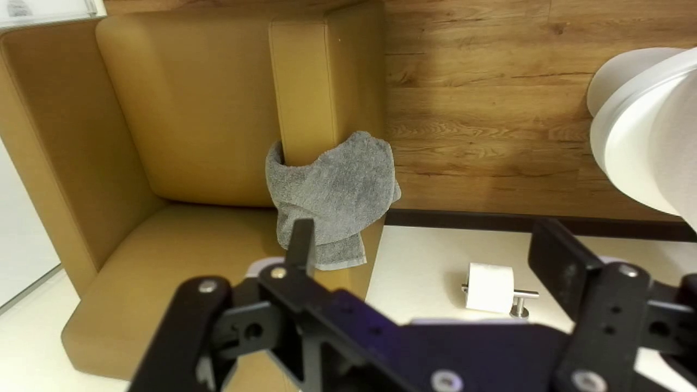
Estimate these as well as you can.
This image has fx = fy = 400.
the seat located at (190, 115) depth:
1.044 m
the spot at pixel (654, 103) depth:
0.815 m
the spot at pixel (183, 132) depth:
1.076 m
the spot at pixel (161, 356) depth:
0.084 m
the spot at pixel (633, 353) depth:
0.078 m
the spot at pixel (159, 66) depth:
0.996 m
